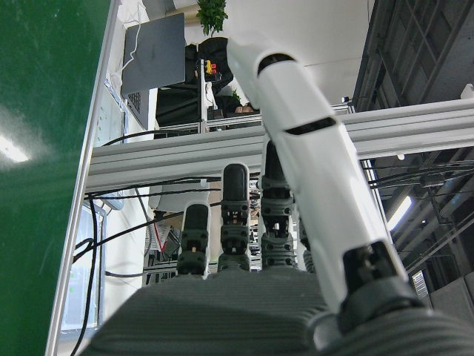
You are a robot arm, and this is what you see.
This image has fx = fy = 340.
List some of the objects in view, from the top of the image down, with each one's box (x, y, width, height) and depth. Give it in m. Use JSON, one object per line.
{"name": "aluminum profile frame", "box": [44, 1, 75, 354], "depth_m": 0.389}
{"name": "gray laptop", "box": [121, 13, 65, 117], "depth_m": 1.164}
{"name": "aluminum profile frame", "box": [87, 99, 387, 93], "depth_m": 0.452}
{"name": "fluorescent light", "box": [0, 136, 28, 26], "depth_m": 0.237}

